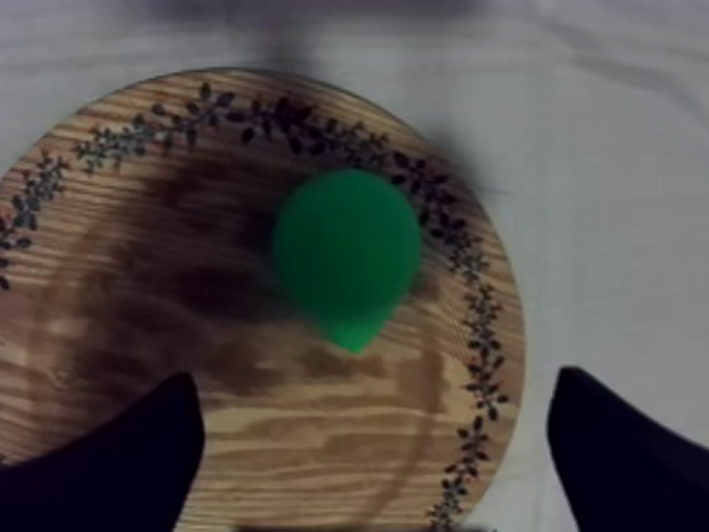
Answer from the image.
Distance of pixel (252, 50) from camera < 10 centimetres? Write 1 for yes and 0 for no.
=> 0
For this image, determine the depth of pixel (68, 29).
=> 21.5 centimetres
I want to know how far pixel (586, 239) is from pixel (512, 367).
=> 8.3 centimetres
